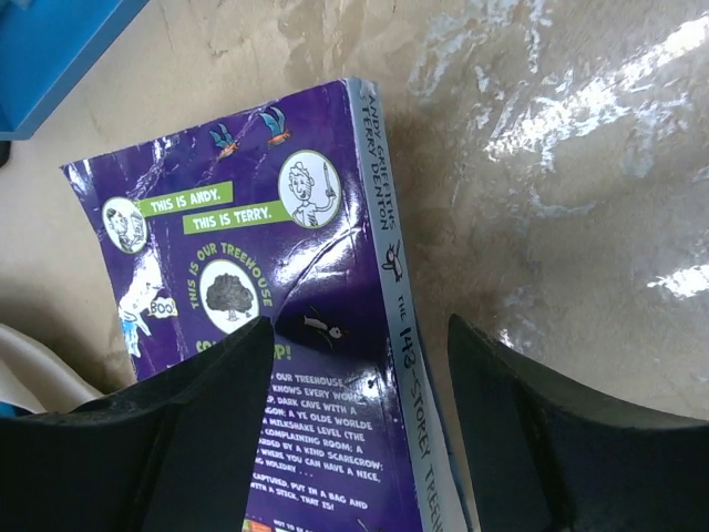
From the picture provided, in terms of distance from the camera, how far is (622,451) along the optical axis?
4.9 cm

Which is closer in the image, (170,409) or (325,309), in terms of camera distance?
(170,409)

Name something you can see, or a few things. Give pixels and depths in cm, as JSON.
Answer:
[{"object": "purple book", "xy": [222, 255], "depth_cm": 15.5}]

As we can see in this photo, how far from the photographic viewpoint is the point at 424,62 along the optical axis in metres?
0.17

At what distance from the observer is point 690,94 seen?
0.13 meters

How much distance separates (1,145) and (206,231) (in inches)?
11.27

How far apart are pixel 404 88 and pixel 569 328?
114mm

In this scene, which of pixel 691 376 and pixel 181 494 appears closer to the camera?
pixel 181 494

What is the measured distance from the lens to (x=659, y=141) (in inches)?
5.44

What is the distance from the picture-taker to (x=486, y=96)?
16.0cm

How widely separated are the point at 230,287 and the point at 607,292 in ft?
0.45

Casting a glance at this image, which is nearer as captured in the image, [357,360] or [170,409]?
[170,409]

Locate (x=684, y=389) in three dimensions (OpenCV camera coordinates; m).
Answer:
(0.113, 0.041, 0.152)

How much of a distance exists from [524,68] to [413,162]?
0.172 feet

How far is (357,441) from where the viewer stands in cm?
14.5

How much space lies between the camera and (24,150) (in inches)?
12.58

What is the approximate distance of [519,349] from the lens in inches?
7.00

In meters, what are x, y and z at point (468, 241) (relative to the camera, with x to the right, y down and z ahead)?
(0.042, -0.013, 0.177)
